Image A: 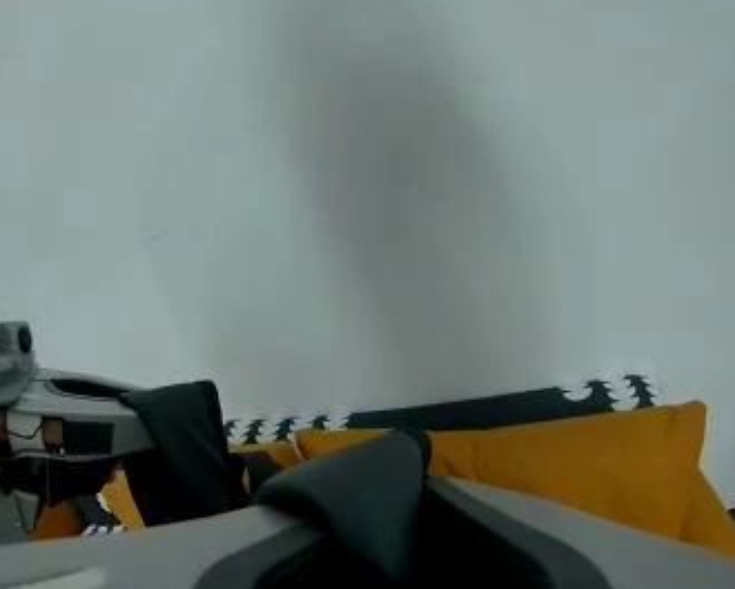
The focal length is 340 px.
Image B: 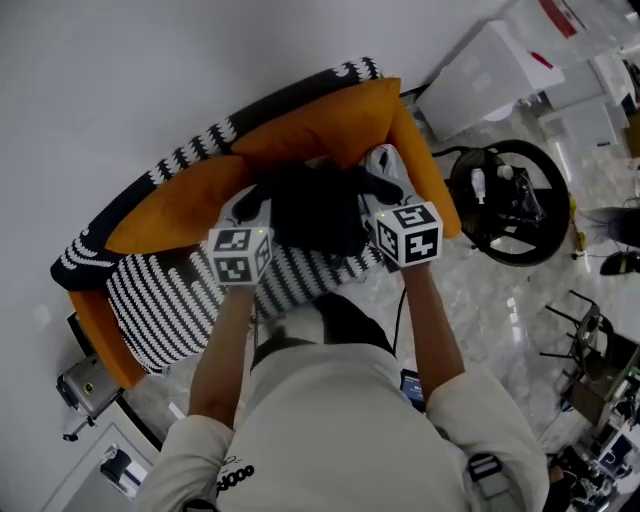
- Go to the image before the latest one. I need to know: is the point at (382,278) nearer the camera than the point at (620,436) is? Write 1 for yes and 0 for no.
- 0
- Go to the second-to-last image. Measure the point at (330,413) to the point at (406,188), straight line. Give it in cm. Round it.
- 39 centimetres
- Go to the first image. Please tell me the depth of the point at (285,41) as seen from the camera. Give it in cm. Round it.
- 39 centimetres
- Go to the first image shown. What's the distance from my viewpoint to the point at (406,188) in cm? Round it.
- 42 centimetres
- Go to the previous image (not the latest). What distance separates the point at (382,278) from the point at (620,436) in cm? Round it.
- 38 centimetres
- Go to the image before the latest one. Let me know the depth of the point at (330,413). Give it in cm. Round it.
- 57 centimetres
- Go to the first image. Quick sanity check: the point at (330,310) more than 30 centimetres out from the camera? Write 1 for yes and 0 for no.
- 1
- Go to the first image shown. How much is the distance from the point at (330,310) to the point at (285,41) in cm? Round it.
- 38 centimetres
